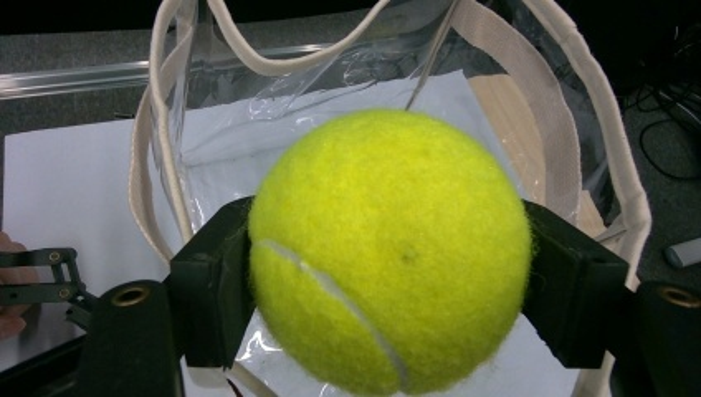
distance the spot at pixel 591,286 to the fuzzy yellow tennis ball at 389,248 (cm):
4.0
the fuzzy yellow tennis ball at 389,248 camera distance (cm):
6.5
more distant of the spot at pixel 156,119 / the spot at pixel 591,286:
spot at pixel 156,119
